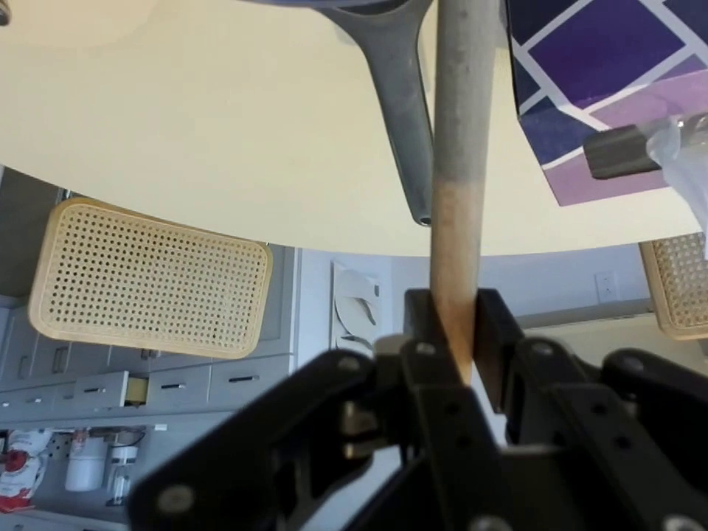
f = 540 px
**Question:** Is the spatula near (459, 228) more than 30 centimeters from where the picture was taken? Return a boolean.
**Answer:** false

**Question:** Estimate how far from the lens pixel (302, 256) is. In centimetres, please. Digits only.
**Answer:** 212.9

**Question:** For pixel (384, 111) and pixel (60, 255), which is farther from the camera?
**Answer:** pixel (60, 255)

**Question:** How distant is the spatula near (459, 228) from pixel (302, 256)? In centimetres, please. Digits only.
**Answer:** 199.6

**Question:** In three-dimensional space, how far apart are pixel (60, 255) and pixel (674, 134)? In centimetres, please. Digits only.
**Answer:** 101.1

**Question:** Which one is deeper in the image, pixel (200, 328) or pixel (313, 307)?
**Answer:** pixel (313, 307)

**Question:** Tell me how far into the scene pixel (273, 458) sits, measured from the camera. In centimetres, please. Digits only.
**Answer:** 9.2

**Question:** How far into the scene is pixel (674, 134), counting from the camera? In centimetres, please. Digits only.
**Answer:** 29.2

